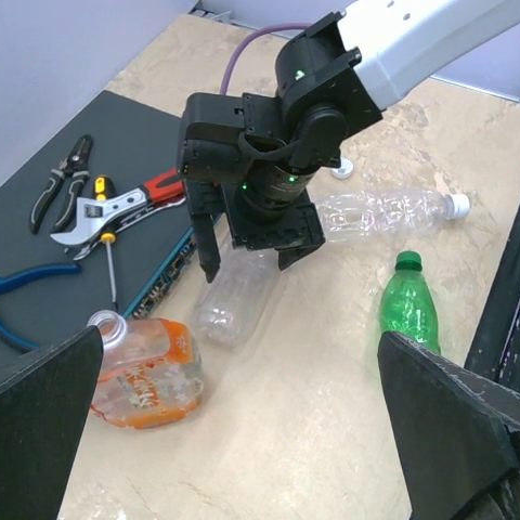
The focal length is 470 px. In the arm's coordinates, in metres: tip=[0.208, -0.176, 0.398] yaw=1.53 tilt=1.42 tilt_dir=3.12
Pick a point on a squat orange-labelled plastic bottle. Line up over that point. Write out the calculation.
Squat orange-labelled plastic bottle: pixel (152, 381)
Spot straight below the gripper: (289, 496)
Offset right in the picture ≈ -0.121 m
Offset up in the picture ≈ 0.084 m
Picture right, in the arm's axes = (cos(yaw), sin(yaw)) = (cos(1.53), sin(1.53)) = (0.041, 0.999)
Picture up, in the arm's axes = (-sin(yaw), cos(yaw)) = (-0.999, 0.041)
Move = offset right * picture right + offset up * picture up = -0.121 * (0.041, 0.999) + 0.084 * (-0.999, 0.041) = (-0.089, -0.117) m
New position = tip + move = (0.208, -0.176) + (-0.089, -0.117) = (0.119, -0.293) m
Length of the move = sqrt((-0.089)^2 + (-0.117)^2) = 0.147 m
Lined up before the move (within 0.02 m)? 0.147 >= 0.02, so no
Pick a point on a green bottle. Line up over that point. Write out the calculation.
Green bottle: pixel (406, 303)
Spot straight below the gripper: (289, 496)
Offset right in the picture ≈ 0.139 m
Offset up in the picture ≈ 0.191 m
Picture right, in the arm's axes = (cos(yaw), sin(yaw)) = (cos(1.53), sin(1.53)) = (0.041, 0.999)
Picture up, in the arm's axes = (-sin(yaw), cos(yaw)) = (-0.999, 0.041)
Move = offset right * picture right + offset up * picture up = 0.139 * (0.041, 0.999) + 0.191 * (-0.999, 0.041) = (-0.185, 0.147) m
New position = tip + move = (0.208, -0.176) + (-0.185, 0.147) = (0.023, -0.029) m
Length of the move = sqrt((-0.185)^2 + 0.147^2) = 0.236 m
Lined up before the move (within 0.02 m)? 0.236 >= 0.02, so no
